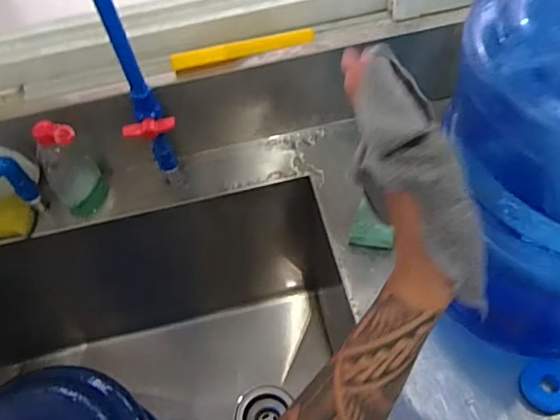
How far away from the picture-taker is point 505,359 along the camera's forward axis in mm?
612

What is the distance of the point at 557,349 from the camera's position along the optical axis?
2.016ft

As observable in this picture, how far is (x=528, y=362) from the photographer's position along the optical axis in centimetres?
60.5

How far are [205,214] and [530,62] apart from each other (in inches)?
45.06

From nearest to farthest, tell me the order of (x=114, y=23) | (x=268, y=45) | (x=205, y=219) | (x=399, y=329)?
(x=399, y=329)
(x=114, y=23)
(x=268, y=45)
(x=205, y=219)

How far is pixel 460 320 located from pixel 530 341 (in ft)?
0.274

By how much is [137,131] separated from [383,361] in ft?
1.434

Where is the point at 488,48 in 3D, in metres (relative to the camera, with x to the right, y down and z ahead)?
(0.159, -0.123, 0.404)

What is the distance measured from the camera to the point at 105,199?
0.803 metres

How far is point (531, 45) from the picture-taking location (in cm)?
38.9

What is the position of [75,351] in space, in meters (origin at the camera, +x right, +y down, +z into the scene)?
(-0.396, 0.274, 1.024)

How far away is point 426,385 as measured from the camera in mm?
603

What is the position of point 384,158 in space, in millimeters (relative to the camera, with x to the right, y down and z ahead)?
(63, -31, 317)

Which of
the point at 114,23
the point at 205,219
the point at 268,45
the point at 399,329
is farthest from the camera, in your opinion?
the point at 205,219

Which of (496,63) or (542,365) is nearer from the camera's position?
(496,63)

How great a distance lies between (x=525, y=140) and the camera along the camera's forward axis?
41.5 cm

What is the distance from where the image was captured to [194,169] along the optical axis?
0.845m

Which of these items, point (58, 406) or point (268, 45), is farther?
point (268, 45)

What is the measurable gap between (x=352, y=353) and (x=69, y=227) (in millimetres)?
570

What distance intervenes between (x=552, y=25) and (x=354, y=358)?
27.8 cm

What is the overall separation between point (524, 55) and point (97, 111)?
0.587 m

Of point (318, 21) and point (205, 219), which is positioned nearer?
point (318, 21)

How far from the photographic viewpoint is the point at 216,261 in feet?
4.888
